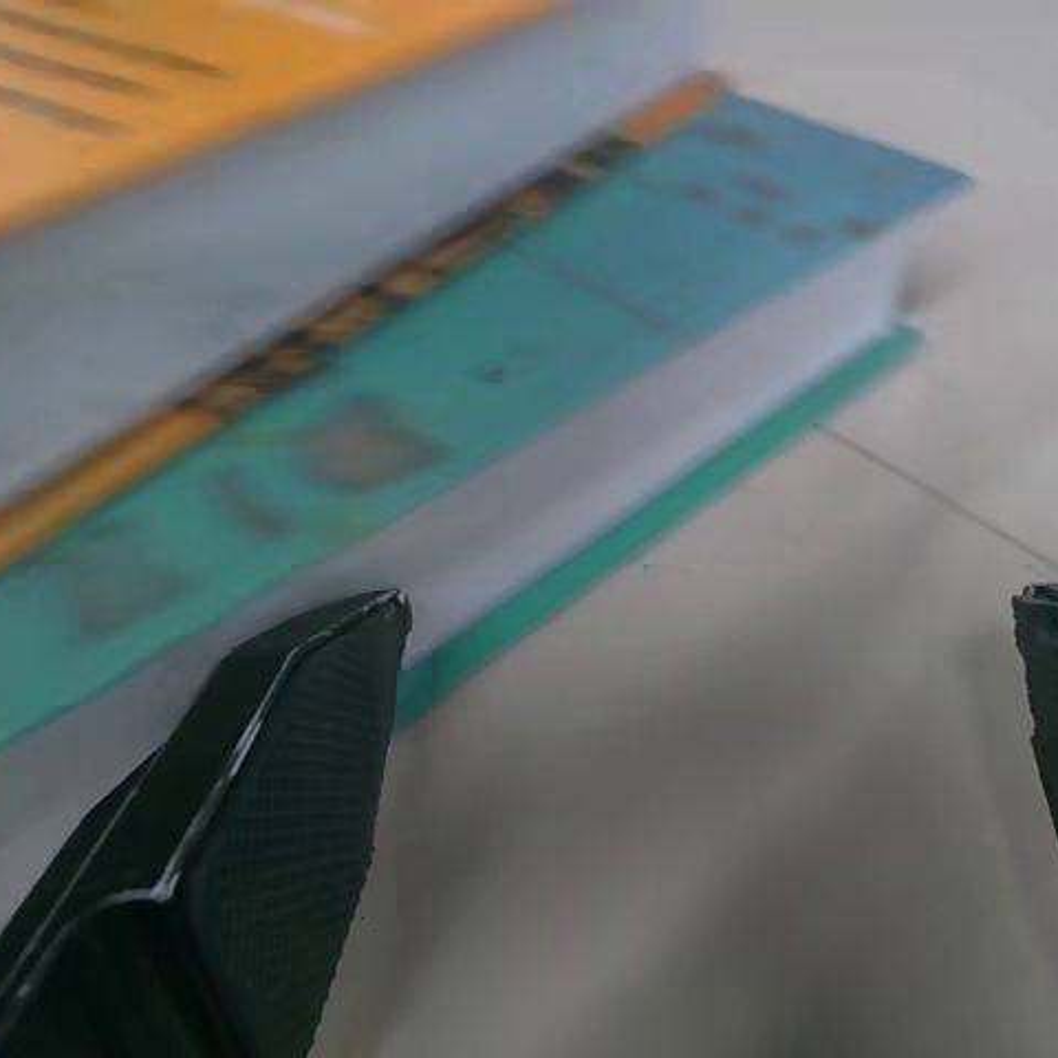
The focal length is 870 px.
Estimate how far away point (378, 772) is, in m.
0.084
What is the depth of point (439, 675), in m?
0.113
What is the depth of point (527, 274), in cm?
12.5
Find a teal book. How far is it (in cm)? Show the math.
Location: (543, 413)
Edge pixels: (318, 377), (497, 649)
Size in pixels = √((497 - 318)² + (649 - 377)²) = 326 px
Physical size ≈ 4.2 cm
Depth = focal length · physical size / size in pixels = 870 · 4.2 / 326 = 11.2 cm
